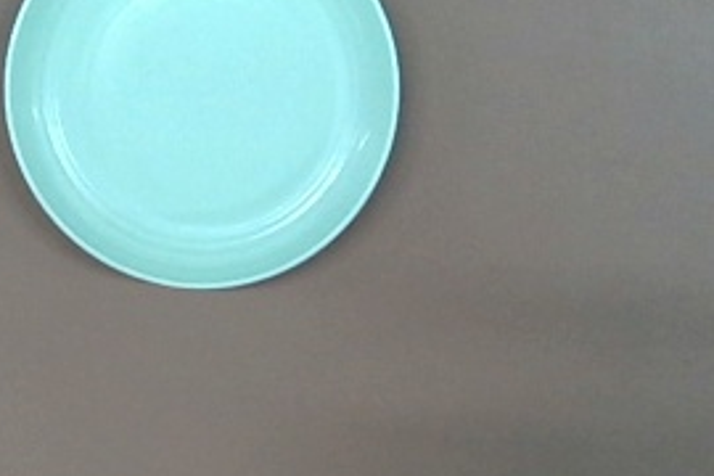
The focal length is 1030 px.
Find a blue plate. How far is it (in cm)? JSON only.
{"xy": [202, 64], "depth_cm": 53.3}
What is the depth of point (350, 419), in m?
0.583
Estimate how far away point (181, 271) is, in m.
0.547
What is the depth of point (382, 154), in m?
0.524
